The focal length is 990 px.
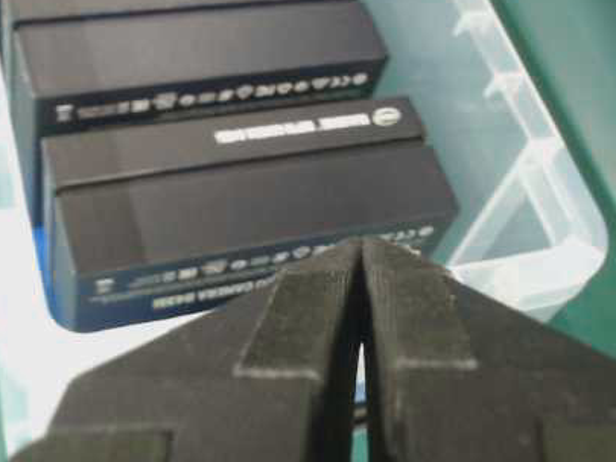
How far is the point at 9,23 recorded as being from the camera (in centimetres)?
37.1

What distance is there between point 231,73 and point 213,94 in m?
0.012

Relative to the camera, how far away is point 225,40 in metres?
0.391

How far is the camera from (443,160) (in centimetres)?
39.0

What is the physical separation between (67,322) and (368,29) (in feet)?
0.564

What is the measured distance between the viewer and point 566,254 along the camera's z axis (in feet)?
1.034

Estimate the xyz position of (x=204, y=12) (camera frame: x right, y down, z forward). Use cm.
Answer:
(-4.1, -8.7, 39.6)

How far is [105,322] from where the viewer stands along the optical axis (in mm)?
351

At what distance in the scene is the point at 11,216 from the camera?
282 millimetres

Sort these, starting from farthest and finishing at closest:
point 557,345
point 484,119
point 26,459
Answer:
point 484,119 > point 557,345 > point 26,459

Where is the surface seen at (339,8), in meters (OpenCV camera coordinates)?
(0.013, -0.094, 0.416)

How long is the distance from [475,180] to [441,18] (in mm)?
65

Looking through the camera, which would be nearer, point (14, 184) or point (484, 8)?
point (14, 184)

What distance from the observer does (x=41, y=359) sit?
0.262 m

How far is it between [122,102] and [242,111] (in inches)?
2.10

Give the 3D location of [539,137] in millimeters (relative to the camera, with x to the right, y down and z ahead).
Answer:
(81, -33, 340)

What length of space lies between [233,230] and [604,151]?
0.292 metres

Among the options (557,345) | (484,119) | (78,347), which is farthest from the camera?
(484,119)

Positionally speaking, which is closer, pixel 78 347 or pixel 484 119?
pixel 78 347

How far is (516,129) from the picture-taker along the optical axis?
1.136 ft

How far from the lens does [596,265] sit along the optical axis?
31.5 cm

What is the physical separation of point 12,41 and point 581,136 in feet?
1.083

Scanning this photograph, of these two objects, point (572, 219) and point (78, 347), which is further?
point (572, 219)
